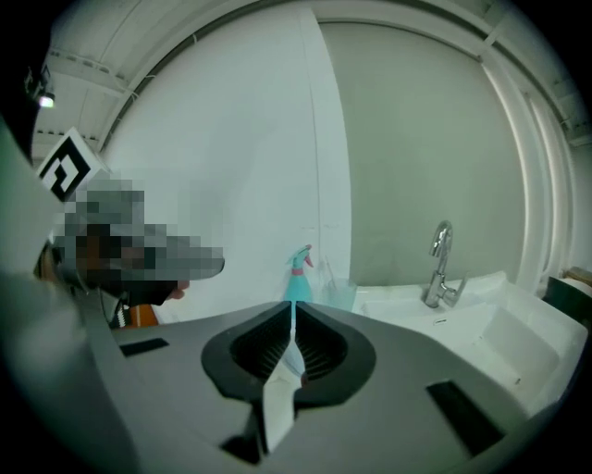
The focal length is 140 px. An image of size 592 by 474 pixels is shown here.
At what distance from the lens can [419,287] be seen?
1.138 ft

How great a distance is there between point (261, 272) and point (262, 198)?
0.843 feet

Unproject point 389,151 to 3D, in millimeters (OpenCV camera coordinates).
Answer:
(397, -351, 469)

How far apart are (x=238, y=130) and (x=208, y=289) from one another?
67.9 cm

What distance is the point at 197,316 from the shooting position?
2.015 feet

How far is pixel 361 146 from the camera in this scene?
491mm

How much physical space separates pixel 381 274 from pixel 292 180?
1.790 ft

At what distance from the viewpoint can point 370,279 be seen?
57.6 centimetres

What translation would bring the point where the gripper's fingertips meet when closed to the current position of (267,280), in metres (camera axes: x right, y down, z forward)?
(-0.091, 0.107, 0.373)

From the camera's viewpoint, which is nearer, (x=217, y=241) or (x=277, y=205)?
(x=277, y=205)

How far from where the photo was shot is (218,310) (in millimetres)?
563

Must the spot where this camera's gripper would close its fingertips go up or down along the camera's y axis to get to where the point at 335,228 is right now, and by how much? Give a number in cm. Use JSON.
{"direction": "up", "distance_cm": 7.3}

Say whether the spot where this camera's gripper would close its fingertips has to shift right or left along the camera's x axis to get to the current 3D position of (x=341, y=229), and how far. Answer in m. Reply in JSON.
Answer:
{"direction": "right", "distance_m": 0.142}

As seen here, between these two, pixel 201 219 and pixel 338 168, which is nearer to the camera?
pixel 338 168

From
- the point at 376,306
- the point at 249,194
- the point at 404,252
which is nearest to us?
the point at 376,306

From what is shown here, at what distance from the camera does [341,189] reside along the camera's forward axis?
0.381 metres

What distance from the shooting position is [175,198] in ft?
1.778

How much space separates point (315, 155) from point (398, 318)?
0.519 meters

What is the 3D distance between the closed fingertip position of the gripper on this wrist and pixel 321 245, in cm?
32.2

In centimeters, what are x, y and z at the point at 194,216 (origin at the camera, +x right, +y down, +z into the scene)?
(-43.1, -8.1, 52.2)

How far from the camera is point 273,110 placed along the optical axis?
393mm

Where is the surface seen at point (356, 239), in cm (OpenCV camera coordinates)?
(25.9, 1.8, 56.1)

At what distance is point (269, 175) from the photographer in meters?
0.428

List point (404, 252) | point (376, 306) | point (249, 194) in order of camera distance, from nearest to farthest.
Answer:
point (376, 306), point (249, 194), point (404, 252)

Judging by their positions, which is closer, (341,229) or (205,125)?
(341,229)

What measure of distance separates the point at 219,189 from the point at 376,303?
65.6 cm

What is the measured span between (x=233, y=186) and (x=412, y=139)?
2.537ft
